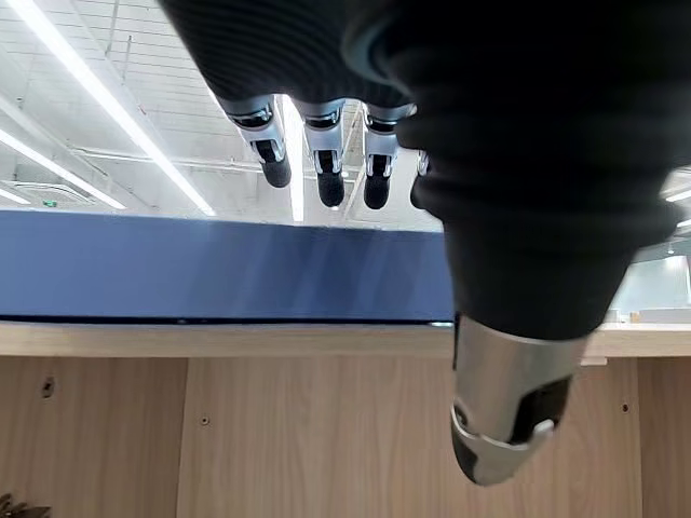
Along the viewing direction, how far away is point (199, 493)?
1: 22.5cm 2: 73.8cm 3: 40.7cm
Answer:
3
Give me the depth of point (557, 268).
1: 5.2cm 2: 3.3cm
Answer:
1
closer one? point (80, 356) / point (296, 68)
1: point (80, 356) 2: point (296, 68)
Answer:
2
Tell me how far into the scene point (123, 256) sits, measured from the camera.
1: 11.5cm 2: 22.7cm 3: 3.0cm 4: 5.9cm
Answer:
1
What's the z-distance of point (280, 446) from the camera?
1: 13.8cm 2: 24.2cm 3: 42.4cm 4: 74.4cm
Answer:
3
How far away does point (442, 87) sit from the point where this was shot?
1: 7.8cm 2: 5.0cm 3: 3.2cm
Answer:
2
What is the distance between point (199, 493) and point (442, 87), measured point to point?
1: 28.8cm 2: 50.0cm
Answer:
2
Kindly provide the distance between point (123, 256) and point (557, 268).
1: 19.2cm 2: 29.3cm 3: 12.6cm 4: 44.6cm
Answer:
3
